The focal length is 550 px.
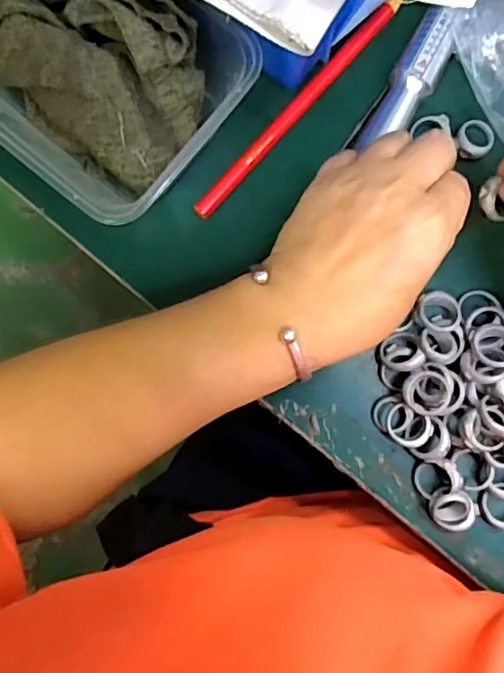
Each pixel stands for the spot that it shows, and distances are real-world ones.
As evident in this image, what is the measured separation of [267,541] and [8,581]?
93 mm

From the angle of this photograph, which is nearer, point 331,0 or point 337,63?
point 331,0

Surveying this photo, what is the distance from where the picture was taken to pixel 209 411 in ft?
0.818

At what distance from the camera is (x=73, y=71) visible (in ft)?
0.846

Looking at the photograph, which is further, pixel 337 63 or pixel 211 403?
pixel 337 63

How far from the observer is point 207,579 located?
17.8 centimetres

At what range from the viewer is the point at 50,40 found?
0.258 meters

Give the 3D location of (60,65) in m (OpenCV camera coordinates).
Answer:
(-0.087, -0.123, 0.258)

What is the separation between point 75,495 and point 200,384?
7.1 cm

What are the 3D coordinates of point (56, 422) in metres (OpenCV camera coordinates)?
(-0.080, 0.036, 0.228)

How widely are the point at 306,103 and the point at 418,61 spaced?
6.1 centimetres

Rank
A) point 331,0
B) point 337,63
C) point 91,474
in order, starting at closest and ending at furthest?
point 331,0 → point 91,474 → point 337,63

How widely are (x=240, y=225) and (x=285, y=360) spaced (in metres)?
0.109

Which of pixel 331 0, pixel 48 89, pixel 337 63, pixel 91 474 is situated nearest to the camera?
pixel 331 0

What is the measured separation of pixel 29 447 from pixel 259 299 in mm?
112

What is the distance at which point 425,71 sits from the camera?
0.944 ft

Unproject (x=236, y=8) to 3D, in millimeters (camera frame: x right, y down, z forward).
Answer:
(-6, -131, 223)

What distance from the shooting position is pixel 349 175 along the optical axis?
247mm

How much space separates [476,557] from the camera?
0.975ft

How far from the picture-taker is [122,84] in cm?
26.0

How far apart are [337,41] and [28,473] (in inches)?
10.47

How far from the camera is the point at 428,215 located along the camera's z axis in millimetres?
227
